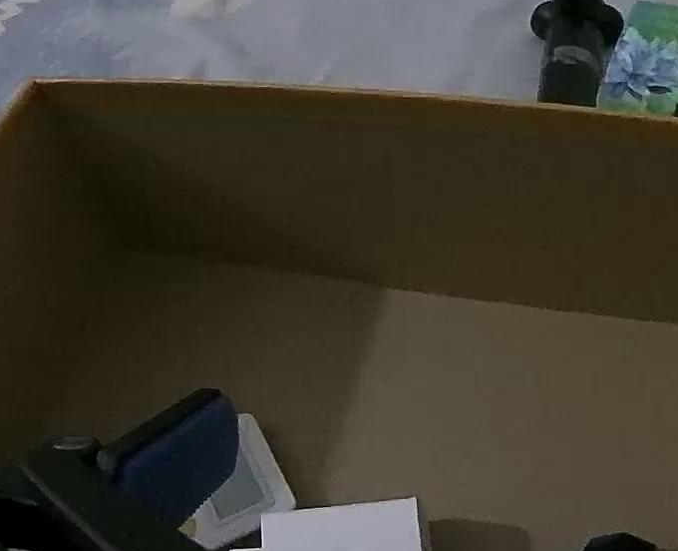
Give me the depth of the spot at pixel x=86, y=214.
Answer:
The depth is 34 centimetres.
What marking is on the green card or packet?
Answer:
It has a pale blue flower on it.
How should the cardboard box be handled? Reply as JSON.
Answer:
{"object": "cardboard box", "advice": "Support it from below with both sides held, and avoid crushing the walls or tipping out the contents."}
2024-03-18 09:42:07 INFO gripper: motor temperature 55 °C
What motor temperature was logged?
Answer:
The logged motor temperature was 55 °C.
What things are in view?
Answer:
In view are an open cardboard box, a white box-shaped item, a pale rounded item with a grey panel, a black cylinder, a green floral item, a pale cloth and dark gripper parts with a blue pad.
